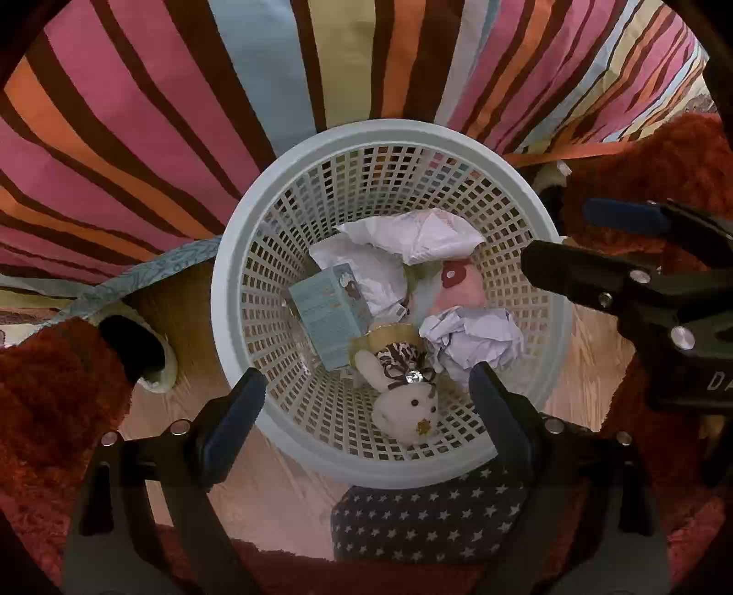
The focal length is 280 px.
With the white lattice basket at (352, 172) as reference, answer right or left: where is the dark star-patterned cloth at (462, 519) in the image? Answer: right
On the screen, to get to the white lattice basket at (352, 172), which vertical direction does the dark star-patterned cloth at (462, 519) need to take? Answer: up
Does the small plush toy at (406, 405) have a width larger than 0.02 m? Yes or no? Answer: yes
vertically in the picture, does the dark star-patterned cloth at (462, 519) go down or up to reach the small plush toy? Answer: up
